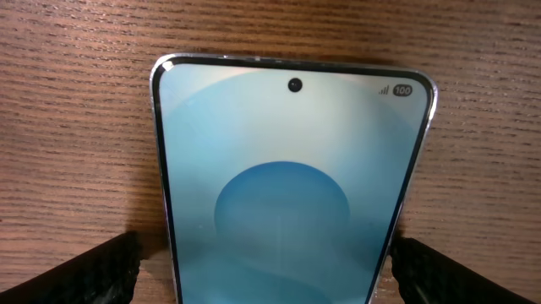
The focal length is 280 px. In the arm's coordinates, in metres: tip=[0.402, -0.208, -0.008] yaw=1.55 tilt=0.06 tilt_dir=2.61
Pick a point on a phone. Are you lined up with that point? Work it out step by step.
Phone: at (290, 136)
Spot straight below the gripper: (268, 249)
Offset right in the picture ≈ 0.006 m
Offset up in the picture ≈ 0.043 m
Picture right, in the arm's axes = (cos(yaw), sin(yaw)) = (cos(1.55), sin(1.55)) = (0.021, 1.000)
Picture up, in the arm's axes = (-sin(yaw), cos(yaw)) = (-1.000, 0.021)
Move = offset right × picture right + offset up × picture up = 0.006 × (0.021, 1.000) + 0.043 × (-1.000, 0.021) = (-0.043, 0.007) m
Target = tip + move = (0.402, -0.208) + (-0.043, 0.007) = (0.359, -0.201) m
Distance to move = √((-0.043)² + 0.007²) = 0.044 m
Lined up (within 0.02 m)? 0.044 ≥ 0.02, so no
